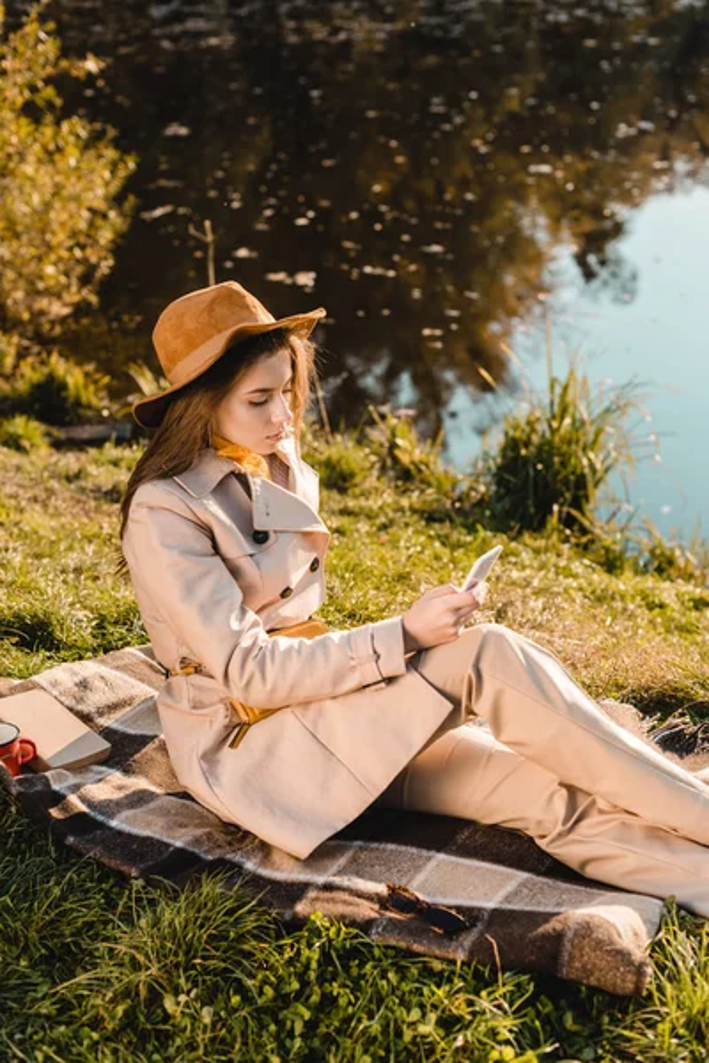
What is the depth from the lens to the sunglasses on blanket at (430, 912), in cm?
270.1
